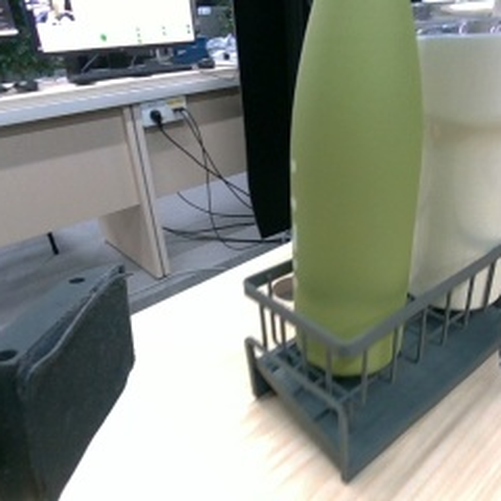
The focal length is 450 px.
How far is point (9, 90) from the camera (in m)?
1.406
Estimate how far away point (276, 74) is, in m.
1.471
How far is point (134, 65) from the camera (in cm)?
181.4
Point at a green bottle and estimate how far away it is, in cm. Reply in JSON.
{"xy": [355, 178], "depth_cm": 21.7}
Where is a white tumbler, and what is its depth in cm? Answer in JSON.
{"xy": [481, 134], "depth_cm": 27.3}
